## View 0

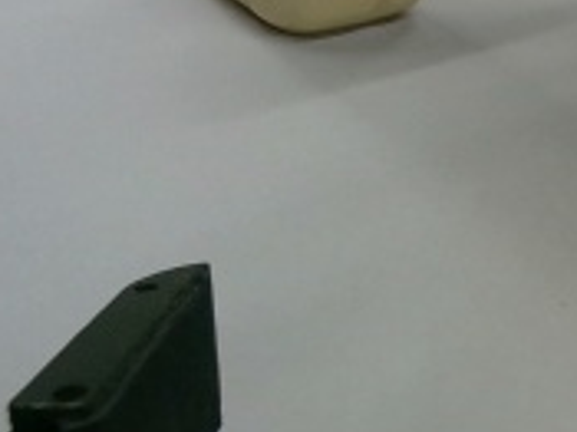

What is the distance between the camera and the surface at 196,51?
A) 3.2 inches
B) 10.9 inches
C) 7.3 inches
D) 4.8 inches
B
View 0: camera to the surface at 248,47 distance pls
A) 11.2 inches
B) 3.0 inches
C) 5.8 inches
A
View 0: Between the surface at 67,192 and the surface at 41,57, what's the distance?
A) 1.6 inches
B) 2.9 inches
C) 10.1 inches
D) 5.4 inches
B
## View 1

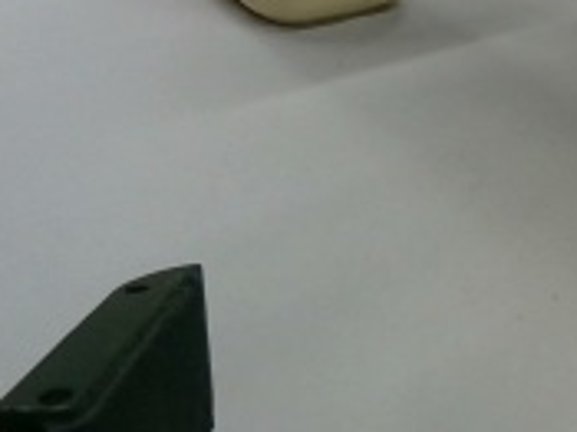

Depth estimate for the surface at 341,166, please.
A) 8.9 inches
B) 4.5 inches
A
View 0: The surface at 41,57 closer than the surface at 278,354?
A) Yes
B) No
B
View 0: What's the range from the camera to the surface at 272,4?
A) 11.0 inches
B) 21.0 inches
A
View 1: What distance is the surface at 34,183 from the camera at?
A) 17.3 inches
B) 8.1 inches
B
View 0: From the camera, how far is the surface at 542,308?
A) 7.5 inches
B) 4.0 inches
A
